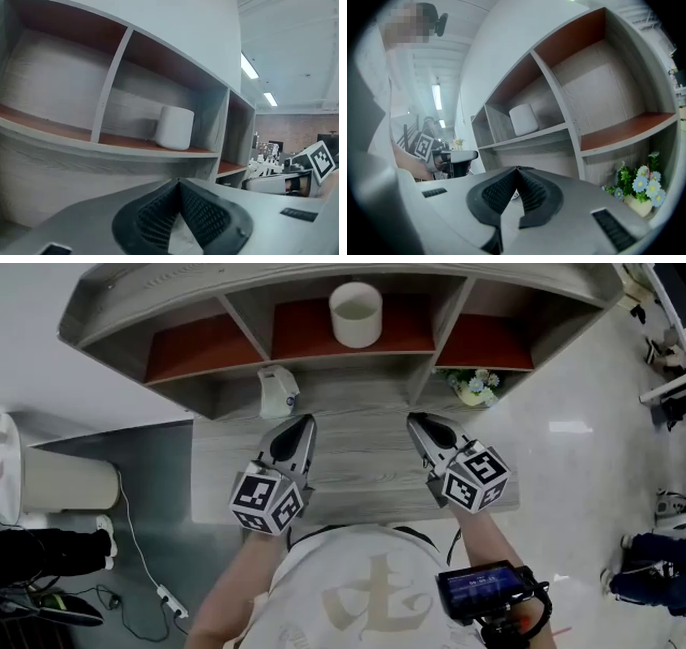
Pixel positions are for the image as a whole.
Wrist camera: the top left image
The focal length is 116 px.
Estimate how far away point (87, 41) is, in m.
0.20
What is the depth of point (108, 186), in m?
0.26
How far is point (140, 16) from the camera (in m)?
0.30
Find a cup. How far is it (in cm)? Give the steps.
Pixel: (175, 127)
Edge pixels: (157, 125), (191, 131)
Size in the image = √((191 − 157)² + (131 − 125)²) = 35 px
Actual size ≈ 7.9 cm
Distance = focal length × actual size ÷ size in the image = 116 × 7.9 ÷ 35 = 26.2 cm
